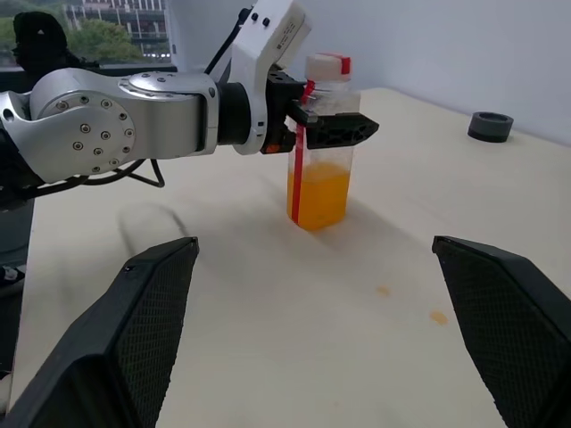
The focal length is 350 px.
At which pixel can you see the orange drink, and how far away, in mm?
(319, 196), 336 mm

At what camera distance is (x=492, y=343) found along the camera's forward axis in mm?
76

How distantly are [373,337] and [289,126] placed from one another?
7.12 inches

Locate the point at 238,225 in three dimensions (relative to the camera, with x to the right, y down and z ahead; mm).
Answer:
(-44, 12, 359)

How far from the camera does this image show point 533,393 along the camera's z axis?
0.209 ft

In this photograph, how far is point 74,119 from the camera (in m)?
0.213

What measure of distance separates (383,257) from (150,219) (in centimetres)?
23.5

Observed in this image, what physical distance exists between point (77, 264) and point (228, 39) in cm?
23.0

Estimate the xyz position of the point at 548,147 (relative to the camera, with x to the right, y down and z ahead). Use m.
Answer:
(0.440, -0.109, 0.576)

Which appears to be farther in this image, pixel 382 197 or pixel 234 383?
pixel 382 197

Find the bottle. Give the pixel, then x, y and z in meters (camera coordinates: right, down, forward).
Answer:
(319, 178), at (0.035, -0.032, 0.324)

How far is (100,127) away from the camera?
0.222 m

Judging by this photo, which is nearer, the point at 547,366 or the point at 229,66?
the point at 547,366

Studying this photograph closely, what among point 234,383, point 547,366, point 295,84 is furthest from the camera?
point 295,84

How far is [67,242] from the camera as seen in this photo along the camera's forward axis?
330 mm

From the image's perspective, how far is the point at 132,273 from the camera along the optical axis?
2.87 inches

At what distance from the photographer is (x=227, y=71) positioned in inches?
11.12

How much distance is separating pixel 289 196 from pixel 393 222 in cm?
11.5

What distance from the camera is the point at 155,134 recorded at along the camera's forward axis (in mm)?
244
